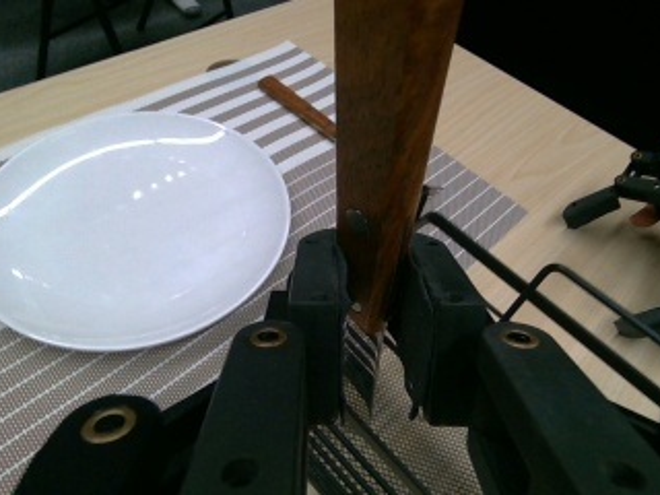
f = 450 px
straight-line distance pixel (x=506, y=128) to the wooden-handled utensil at (x=388, y=133) (mm): 401
pixel (x=54, y=407) observed depth (mm): 234
the wooden-handled utensil at (x=388, y=133) camera range (mm): 66
pixel (x=155, y=145) distance to camera (mm): 344
